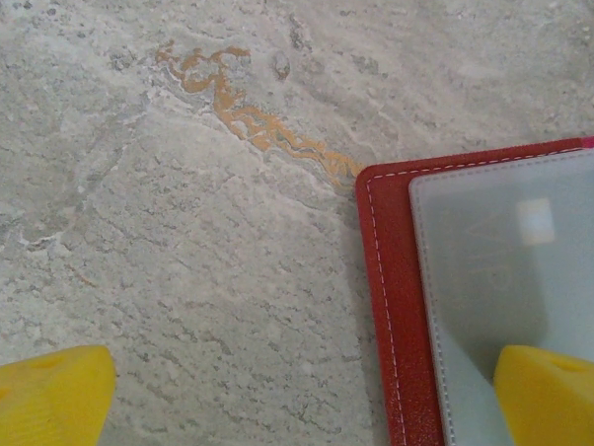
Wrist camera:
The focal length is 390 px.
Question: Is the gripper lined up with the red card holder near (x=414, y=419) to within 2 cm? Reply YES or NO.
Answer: NO

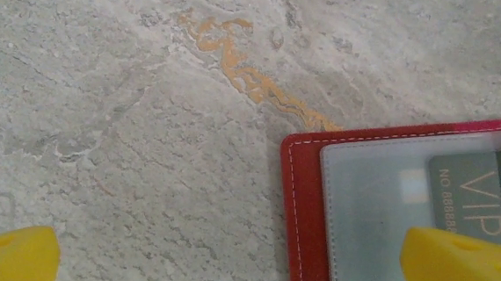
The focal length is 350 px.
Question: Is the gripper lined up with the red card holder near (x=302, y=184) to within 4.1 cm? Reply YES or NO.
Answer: YES

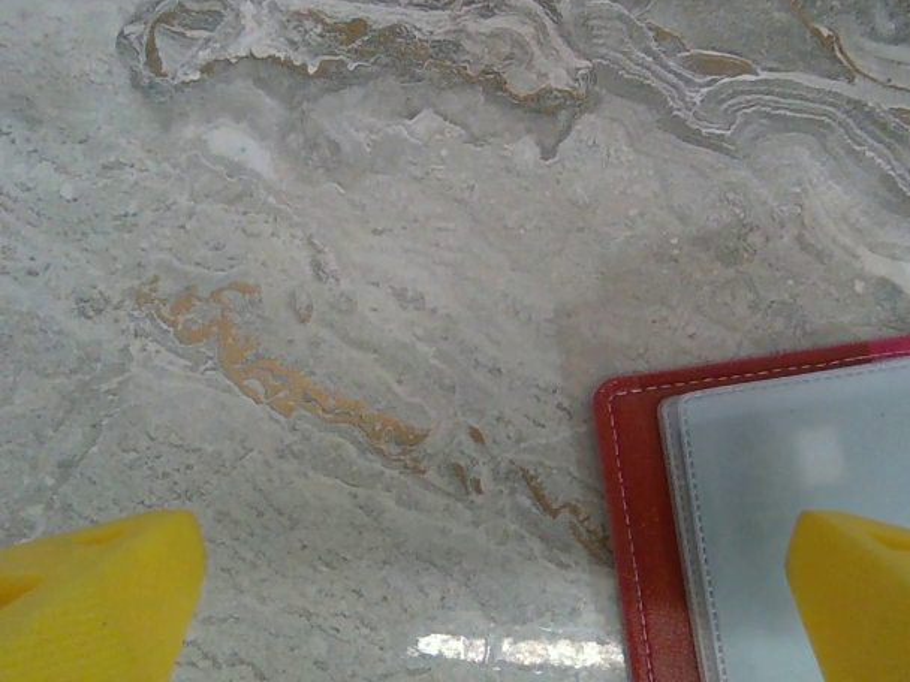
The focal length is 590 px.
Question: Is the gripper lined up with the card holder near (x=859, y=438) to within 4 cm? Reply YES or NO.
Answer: NO

